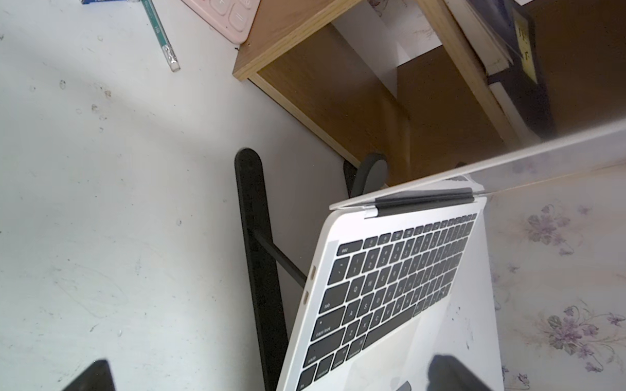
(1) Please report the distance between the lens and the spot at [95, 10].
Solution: 22.5 centimetres.
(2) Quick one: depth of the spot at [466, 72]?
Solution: 28.9 centimetres.
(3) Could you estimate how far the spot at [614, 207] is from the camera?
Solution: 80.2 centimetres.
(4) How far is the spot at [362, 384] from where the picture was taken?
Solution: 31.5 centimetres.
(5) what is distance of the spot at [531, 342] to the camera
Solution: 81.4 centimetres.
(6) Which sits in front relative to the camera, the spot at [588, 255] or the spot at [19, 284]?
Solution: The spot at [19, 284].
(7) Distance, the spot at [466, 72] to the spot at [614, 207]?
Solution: 73.0 centimetres.
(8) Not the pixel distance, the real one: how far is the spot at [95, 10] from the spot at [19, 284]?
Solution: 17.7 centimetres.
